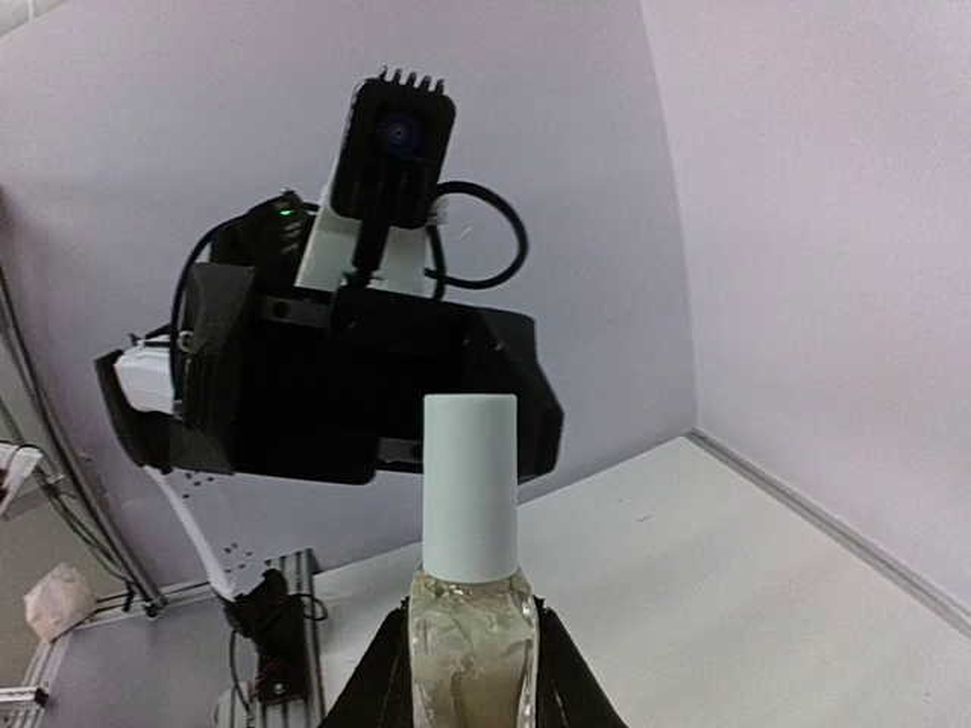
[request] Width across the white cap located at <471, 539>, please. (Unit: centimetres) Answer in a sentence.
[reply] The real width of the white cap located at <471, 539> is roughly 1.4 cm.
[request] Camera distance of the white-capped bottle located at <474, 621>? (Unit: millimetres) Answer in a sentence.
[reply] Seen from the camera, the white-capped bottle located at <474, 621> lies at a depth of 73 mm.
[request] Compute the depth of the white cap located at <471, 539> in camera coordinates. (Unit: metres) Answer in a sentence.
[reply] In this image, the depth of the white cap located at <471, 539> is roughly 0.077 m.
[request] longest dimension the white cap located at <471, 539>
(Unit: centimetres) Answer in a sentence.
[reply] The true length of the white cap located at <471, 539>, not its pixel size, is 3.0 cm.
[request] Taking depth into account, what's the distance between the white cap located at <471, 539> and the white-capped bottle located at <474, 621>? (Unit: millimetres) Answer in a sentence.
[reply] The vector from the white cap located at <471, 539> to the white-capped bottle located at <474, 621> has a length of 13 mm.
